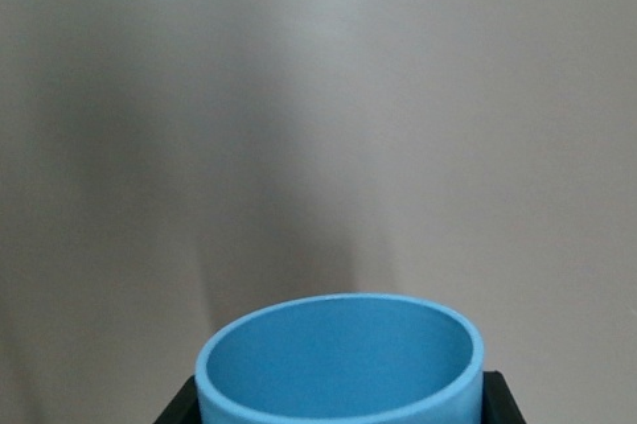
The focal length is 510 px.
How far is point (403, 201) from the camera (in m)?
0.250
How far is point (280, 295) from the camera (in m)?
0.236
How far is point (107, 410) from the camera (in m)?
0.219
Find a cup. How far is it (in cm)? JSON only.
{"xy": [341, 399], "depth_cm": 17.6}
